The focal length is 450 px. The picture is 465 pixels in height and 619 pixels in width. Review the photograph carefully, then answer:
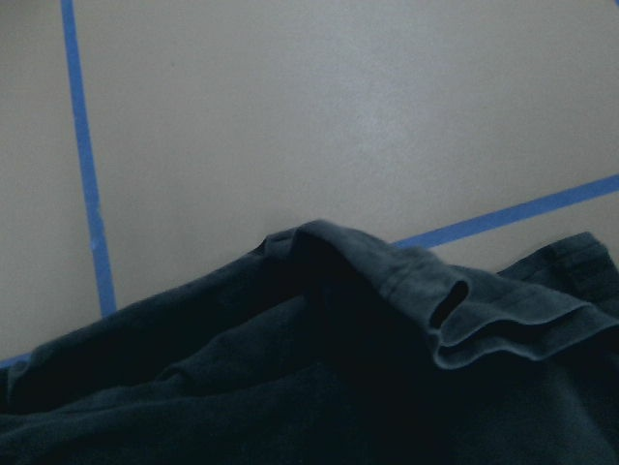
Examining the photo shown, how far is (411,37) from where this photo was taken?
1.056ft

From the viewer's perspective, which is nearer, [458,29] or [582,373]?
[582,373]

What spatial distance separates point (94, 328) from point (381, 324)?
0.143m

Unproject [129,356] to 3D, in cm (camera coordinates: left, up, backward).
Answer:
(9.2, -6.3, -22.7)

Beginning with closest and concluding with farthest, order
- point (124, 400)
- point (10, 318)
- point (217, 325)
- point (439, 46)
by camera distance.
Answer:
1. point (124, 400)
2. point (217, 325)
3. point (10, 318)
4. point (439, 46)

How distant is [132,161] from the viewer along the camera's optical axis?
0.302 m

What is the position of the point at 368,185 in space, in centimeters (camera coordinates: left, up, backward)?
(-3.7, 2.9, -28.3)

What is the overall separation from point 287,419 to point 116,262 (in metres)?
0.146

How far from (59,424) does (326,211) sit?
0.176 m

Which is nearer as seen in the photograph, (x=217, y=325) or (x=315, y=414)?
(x=315, y=414)

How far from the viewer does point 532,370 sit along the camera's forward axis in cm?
21.1

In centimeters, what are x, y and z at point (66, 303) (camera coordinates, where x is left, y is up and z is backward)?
(14.8, -4.4, -27.1)

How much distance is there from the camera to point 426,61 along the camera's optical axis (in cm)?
31.4

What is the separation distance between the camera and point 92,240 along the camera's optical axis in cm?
28.4

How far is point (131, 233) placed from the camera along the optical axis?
11.17 inches

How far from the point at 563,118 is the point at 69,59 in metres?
0.355

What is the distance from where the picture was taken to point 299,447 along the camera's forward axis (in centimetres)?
20.6

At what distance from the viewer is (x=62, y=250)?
0.929 feet

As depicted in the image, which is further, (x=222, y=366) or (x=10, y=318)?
(x=10, y=318)

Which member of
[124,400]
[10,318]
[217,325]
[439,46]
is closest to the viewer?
[124,400]

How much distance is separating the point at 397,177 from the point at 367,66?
0.090 meters

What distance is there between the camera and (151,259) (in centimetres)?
27.7

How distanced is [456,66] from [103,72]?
256 mm
